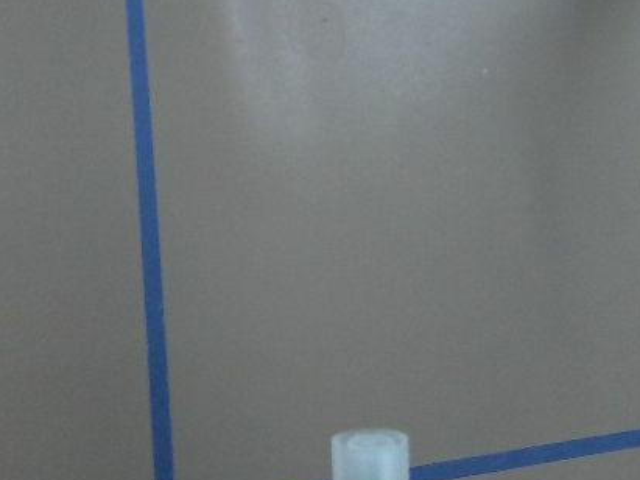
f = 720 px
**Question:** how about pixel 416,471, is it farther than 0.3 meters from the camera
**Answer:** Yep

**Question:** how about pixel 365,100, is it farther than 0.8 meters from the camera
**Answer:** Nope

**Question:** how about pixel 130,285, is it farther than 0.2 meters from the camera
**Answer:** Yep

